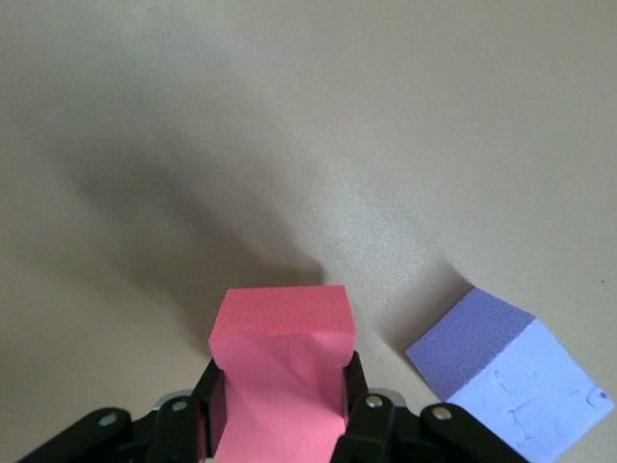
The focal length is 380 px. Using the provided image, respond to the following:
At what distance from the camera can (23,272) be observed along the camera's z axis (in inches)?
8.15

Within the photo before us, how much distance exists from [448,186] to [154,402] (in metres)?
0.215

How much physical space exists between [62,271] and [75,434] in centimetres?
13.5

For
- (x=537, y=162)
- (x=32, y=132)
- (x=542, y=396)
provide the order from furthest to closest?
(x=537, y=162) → (x=32, y=132) → (x=542, y=396)

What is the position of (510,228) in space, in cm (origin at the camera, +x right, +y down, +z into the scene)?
(12.2, -0.2, 22.3)

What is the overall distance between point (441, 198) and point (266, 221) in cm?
10.2

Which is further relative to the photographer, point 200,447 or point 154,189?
point 154,189

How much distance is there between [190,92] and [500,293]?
0.706 feet

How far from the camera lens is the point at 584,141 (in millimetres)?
220

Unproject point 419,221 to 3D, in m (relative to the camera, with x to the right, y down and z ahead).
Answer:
(0.065, -0.006, 0.219)

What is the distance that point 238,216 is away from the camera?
0.211 meters

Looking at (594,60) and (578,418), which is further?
(594,60)

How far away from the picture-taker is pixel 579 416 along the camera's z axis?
6.91 inches

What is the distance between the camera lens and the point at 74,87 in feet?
0.649

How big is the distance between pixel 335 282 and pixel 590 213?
0.531 ft

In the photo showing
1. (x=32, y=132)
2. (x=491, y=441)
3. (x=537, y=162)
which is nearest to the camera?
(x=491, y=441)

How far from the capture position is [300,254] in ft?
0.709

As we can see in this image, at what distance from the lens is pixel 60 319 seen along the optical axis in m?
0.211

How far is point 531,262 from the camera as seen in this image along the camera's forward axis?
0.743ft

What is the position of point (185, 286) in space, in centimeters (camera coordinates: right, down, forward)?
(-7.0, 3.1, 21.4)

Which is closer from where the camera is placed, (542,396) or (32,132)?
(542,396)

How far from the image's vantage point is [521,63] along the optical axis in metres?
0.213

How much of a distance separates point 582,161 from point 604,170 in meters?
0.016
